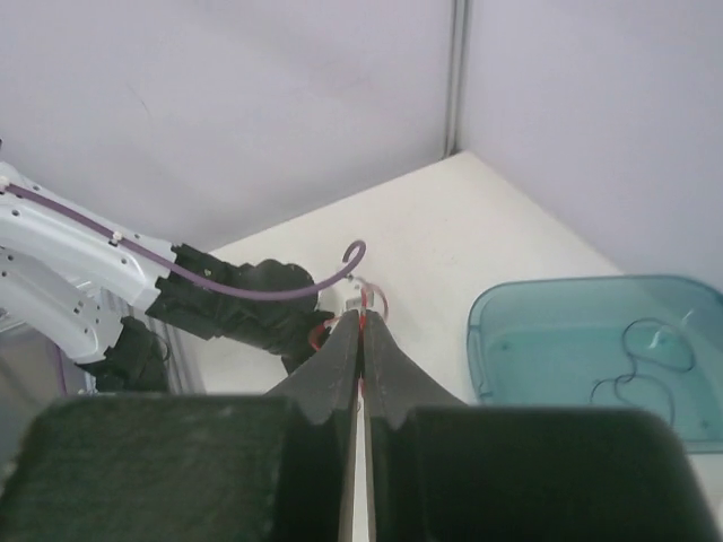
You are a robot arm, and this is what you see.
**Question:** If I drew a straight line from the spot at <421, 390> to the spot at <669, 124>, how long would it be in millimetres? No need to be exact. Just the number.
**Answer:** 676

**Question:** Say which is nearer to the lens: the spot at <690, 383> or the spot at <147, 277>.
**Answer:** spot at <147, 277>

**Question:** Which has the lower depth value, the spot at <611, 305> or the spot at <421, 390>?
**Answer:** spot at <421, 390>

